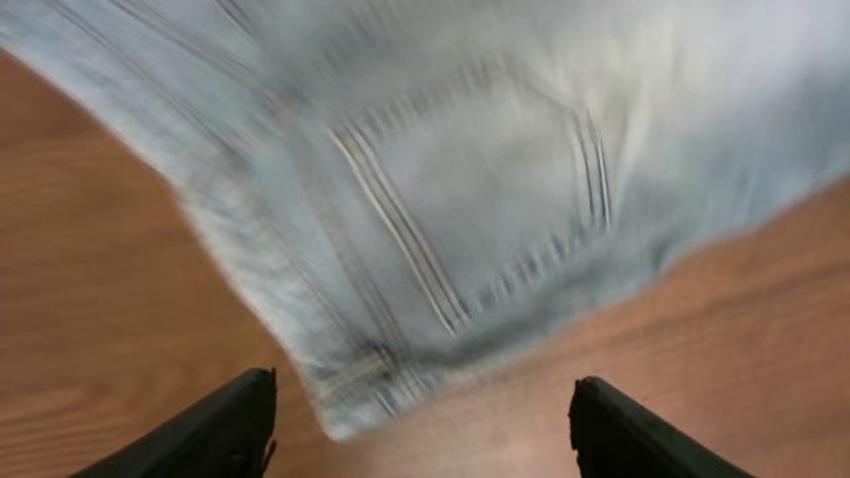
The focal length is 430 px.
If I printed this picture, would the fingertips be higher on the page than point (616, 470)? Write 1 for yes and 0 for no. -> 1
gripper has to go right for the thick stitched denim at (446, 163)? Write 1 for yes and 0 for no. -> 1
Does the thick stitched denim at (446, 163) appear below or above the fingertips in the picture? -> above
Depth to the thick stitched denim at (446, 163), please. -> 263 mm
